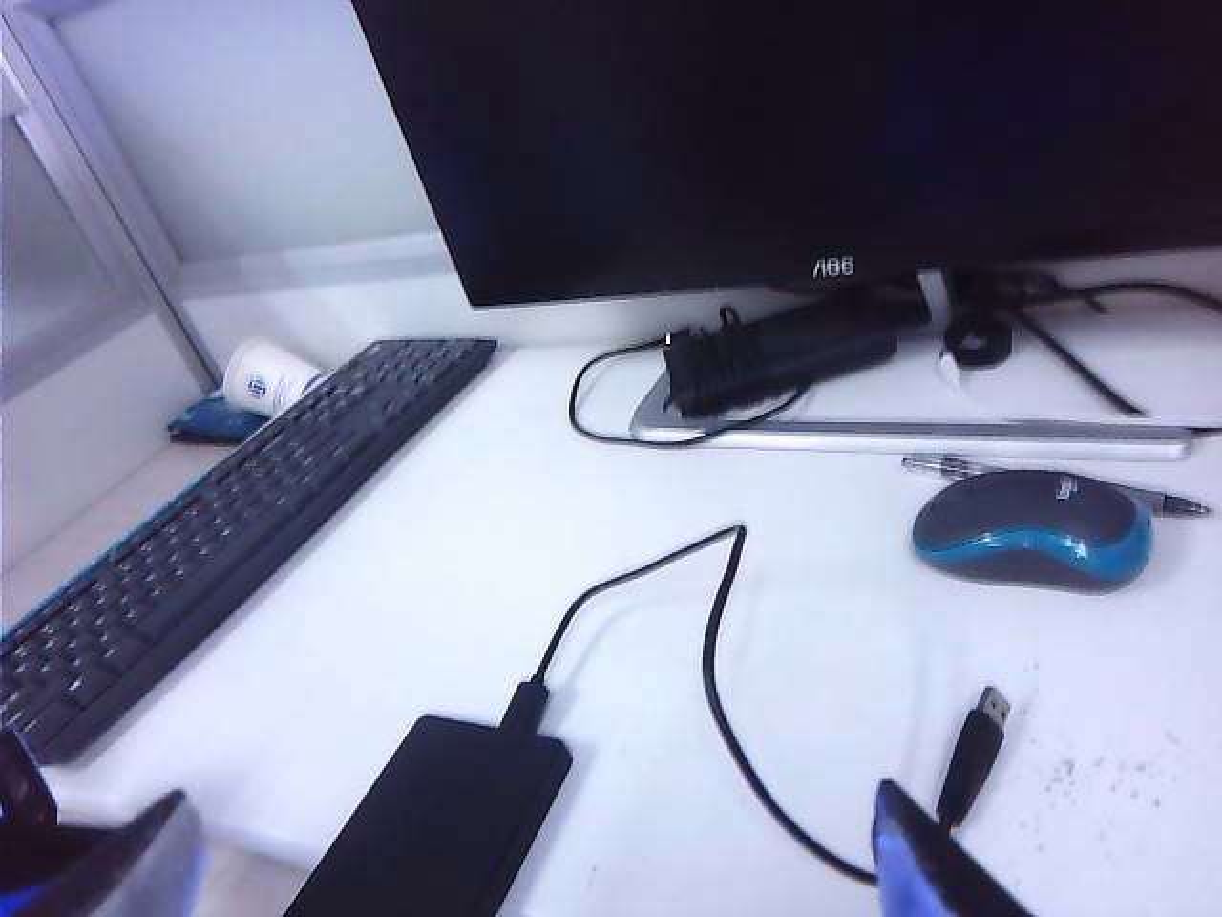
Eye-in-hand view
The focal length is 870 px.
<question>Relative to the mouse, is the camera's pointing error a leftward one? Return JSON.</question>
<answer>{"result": "yes"}</answer>
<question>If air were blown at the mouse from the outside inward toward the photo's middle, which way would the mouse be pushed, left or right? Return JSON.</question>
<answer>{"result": "left"}</answer>
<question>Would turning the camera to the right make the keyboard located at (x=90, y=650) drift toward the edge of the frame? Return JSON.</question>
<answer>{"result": "yes"}</answer>
